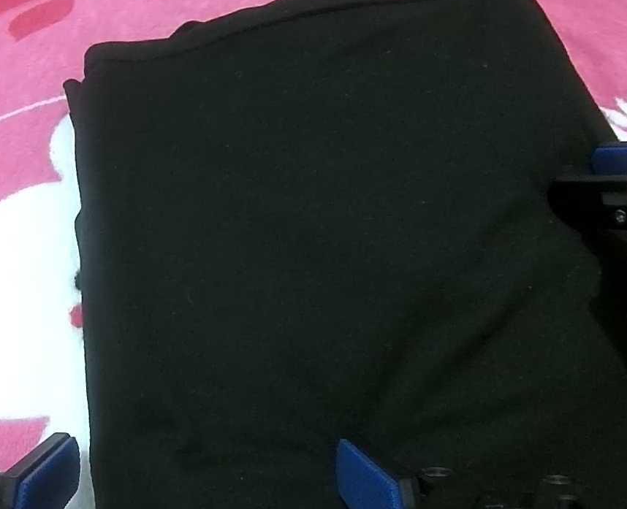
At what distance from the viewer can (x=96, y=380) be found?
0.157 m

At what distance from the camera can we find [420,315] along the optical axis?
0.171m

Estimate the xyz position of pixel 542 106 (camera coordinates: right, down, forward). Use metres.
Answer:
(0.101, -0.065, 0.219)

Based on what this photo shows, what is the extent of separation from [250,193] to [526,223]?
0.100m

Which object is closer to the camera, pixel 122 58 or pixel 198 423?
pixel 198 423

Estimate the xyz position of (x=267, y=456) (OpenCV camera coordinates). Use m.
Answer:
(-0.012, 0.057, 0.148)

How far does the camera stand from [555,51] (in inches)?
9.35

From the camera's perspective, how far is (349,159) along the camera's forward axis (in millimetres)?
202

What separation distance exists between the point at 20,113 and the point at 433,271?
8.27 inches

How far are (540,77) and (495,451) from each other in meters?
0.165

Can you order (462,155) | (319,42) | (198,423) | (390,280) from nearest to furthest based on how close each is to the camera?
(198,423)
(390,280)
(462,155)
(319,42)

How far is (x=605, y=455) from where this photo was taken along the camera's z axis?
15.1cm

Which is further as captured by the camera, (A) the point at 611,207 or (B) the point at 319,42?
(B) the point at 319,42

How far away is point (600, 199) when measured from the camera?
0.581 feet

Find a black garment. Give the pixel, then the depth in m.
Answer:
(314,201), 0.192 m

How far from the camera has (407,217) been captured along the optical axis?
0.620ft

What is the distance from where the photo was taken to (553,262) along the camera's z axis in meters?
0.182

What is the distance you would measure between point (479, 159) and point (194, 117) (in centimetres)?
11.4
